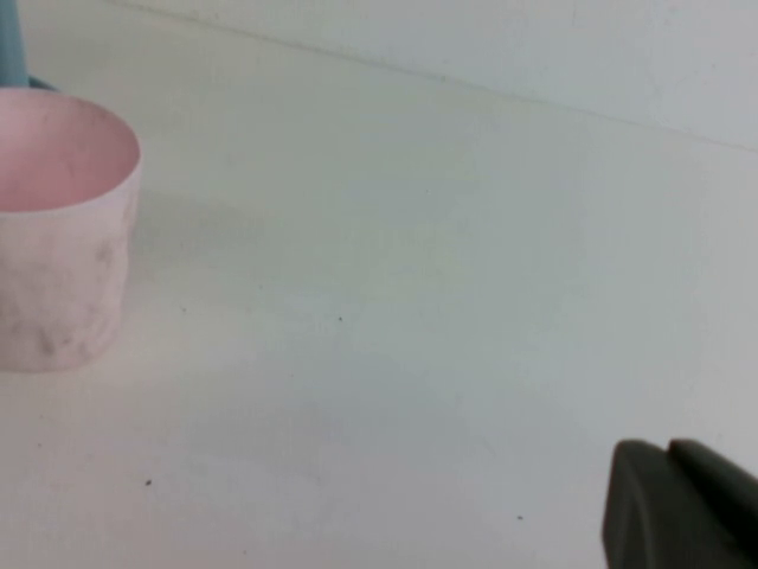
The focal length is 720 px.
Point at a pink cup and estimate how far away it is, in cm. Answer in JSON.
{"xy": [59, 231], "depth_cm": 23.0}
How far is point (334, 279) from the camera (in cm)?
36.7
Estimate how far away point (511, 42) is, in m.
0.549
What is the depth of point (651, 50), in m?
0.550
